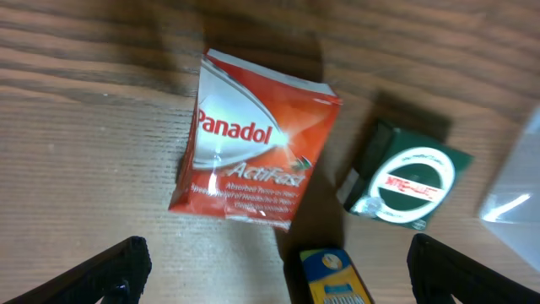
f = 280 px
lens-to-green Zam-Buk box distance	6.6 inches
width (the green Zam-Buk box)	2.5 inches
